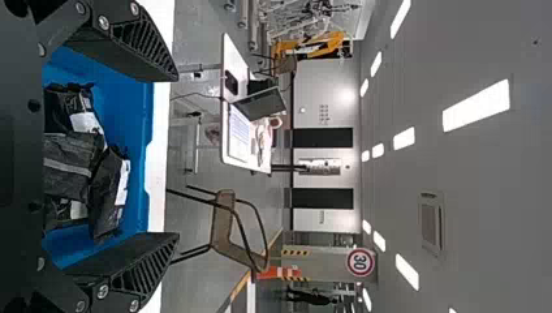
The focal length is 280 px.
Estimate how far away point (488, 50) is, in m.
2.717
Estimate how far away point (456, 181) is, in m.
3.348
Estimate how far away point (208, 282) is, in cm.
286.4
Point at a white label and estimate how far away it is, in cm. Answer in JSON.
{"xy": [125, 167], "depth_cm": 39.8}
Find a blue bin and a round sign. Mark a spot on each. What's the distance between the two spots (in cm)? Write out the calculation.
Blue bin: at (123, 95), depth ≈ 46.3 cm
Round sign: at (361, 262), depth ≈ 465.0 cm
Difference across the image ≈ 245.9 cm
Depth difference = 465.0 − 46.3 = 418.7 cm
Distance = √(difference across the image² + depth difference²) = √(245.9² + 418.7²) = 485.6 cm
